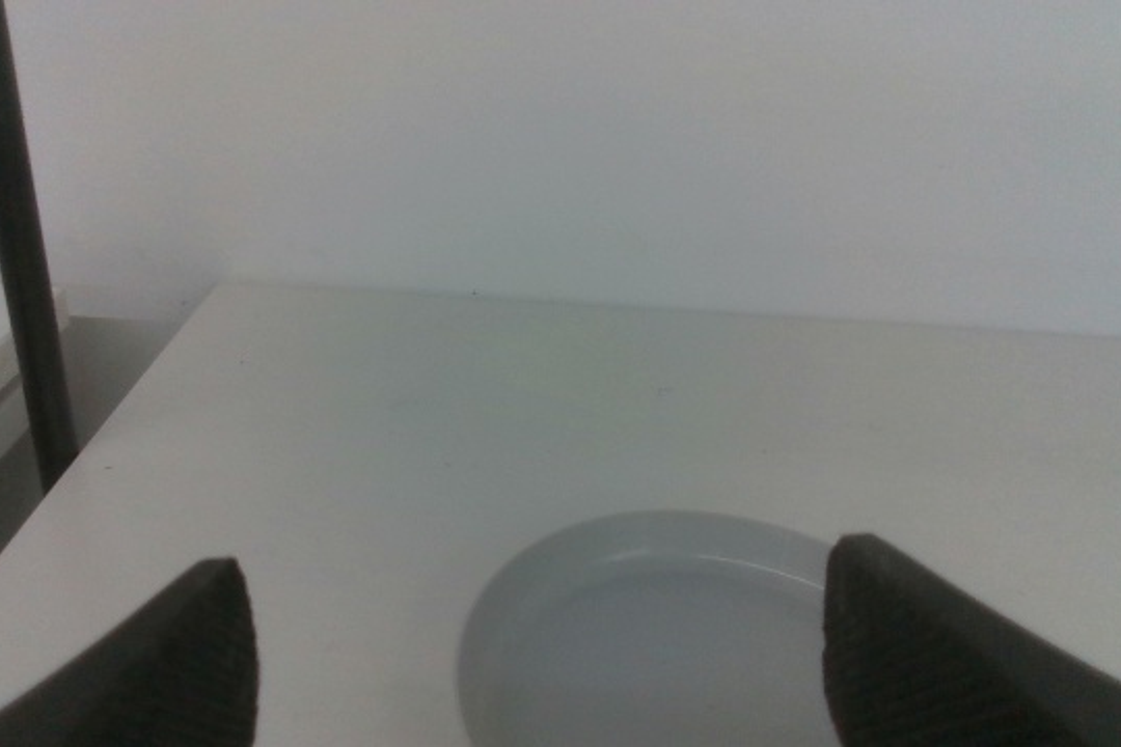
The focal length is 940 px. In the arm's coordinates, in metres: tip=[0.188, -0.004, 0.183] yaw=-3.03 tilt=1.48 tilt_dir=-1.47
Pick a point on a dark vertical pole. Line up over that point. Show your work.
Dark vertical pole: at (34, 370)
Spot straight below the gripper: below the image
Gap right in the image ≈ -0.204 m
Gap up in the image ≈ 0.286 m
Image right, in the arm's axes = (cos(yaw), sin(yaw)) = (cos(-3.03), sin(-3.03)) = (-0.994, -0.111)
Image up, in the arm's axes = (-sin(yaw), cos(yaw)) = (0.111, -0.994)
Move = gap right * image right + gap up * image up = -0.204 * (-0.994, -0.111) + 0.286 * (0.111, -0.994) = (0.235, -0.262) m
New position = tip + move = (0.188, -0.004) + (0.235, -0.262) = (0.423, -0.266) m
Distance to move = sqrt(0.235^2 + (-0.262)^2) = 0.352 m
Lined up before the move (within 0.02 m)? 0.352 >= 0.02, so no
